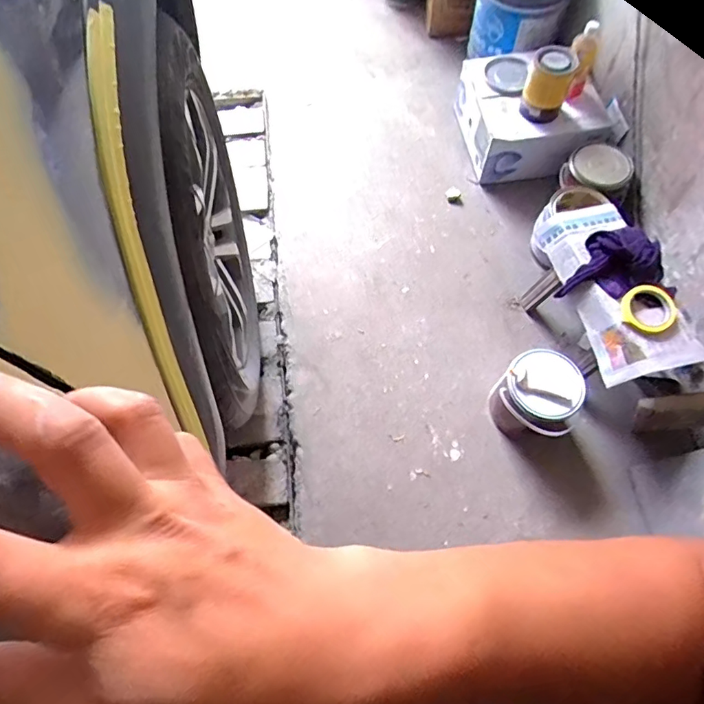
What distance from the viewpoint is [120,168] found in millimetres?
379

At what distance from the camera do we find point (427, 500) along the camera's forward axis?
1074 mm

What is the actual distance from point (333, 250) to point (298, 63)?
86.4cm

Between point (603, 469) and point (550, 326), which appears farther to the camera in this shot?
point (550, 326)

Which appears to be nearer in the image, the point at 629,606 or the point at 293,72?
the point at 629,606

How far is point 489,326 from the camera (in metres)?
1.239

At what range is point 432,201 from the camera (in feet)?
4.638

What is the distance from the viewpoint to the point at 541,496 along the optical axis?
43.41 inches

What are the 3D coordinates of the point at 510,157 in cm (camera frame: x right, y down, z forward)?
(42.4, -51.9, 133.5)

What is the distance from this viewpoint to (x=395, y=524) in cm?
107.3

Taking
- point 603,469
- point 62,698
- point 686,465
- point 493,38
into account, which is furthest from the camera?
point 493,38

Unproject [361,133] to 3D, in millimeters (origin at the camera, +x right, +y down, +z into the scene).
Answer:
(31, -679, 1549)

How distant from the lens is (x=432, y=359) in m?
1.212

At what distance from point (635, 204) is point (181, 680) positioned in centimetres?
140.9

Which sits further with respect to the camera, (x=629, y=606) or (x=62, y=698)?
(x=629, y=606)

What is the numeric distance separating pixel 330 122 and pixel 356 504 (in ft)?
3.828

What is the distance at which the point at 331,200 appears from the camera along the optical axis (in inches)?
57.07

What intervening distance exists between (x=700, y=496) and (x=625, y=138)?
85.5 cm

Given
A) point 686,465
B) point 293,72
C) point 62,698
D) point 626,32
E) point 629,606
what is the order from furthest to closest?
point 293,72, point 626,32, point 686,465, point 629,606, point 62,698

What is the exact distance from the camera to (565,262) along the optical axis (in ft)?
3.384

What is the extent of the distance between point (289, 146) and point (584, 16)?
843 millimetres

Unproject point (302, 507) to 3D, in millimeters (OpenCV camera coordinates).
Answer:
(-107, 334, 1075)

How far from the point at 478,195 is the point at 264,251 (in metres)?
0.615
